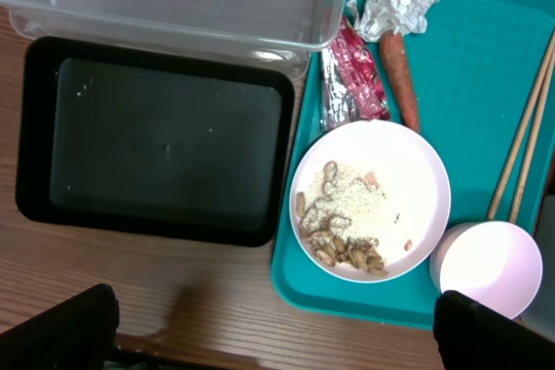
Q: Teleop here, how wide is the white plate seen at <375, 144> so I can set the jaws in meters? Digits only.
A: 0.186
